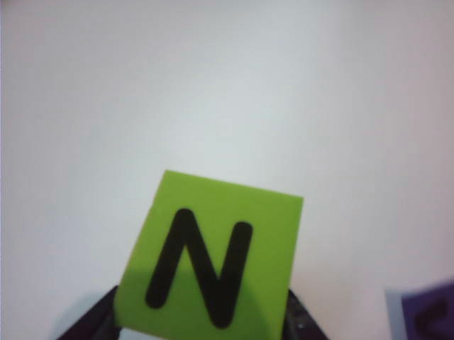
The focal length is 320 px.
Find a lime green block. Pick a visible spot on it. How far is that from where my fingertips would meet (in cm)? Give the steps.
Where the fingertips would meet: pixel (201, 299), depth ≈ 9.5 cm
Lime green block: pixel (212, 255), depth ≈ 9.2 cm
Forward = object depth − fingertip depth = 9.2 − 9.5 = -0.3 cm
Right of the fingertips ≈ 0.3 cm
Down from the fingertips ≈ -1.4 cm
Distance = √(forward² + right² + down²) = √((-0.3)² + 0.3² + (-1.4)²) = 1.5 cm
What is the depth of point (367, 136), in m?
0.204
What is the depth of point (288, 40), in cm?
24.1
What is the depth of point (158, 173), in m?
0.195
